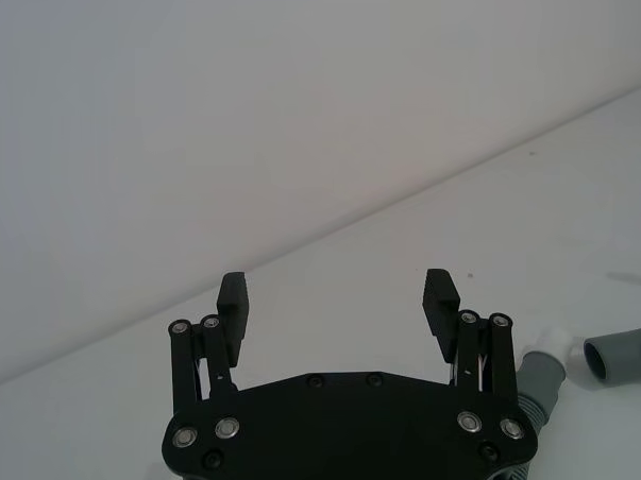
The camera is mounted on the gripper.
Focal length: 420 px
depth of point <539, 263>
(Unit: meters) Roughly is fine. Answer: 0.34 m.
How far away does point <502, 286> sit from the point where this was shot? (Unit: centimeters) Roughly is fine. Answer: 32 cm.
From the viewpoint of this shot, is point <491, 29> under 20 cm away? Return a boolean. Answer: False
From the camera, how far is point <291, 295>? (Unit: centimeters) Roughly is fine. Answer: 35 cm.
